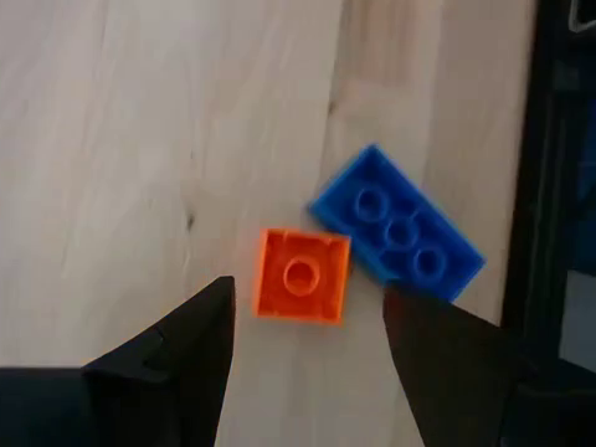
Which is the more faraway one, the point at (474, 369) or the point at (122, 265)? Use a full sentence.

Of the point at (474, 369) and the point at (122, 265), the one sitting further away is the point at (122, 265).

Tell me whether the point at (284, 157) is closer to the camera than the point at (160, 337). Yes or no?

No

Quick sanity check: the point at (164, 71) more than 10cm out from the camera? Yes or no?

Yes

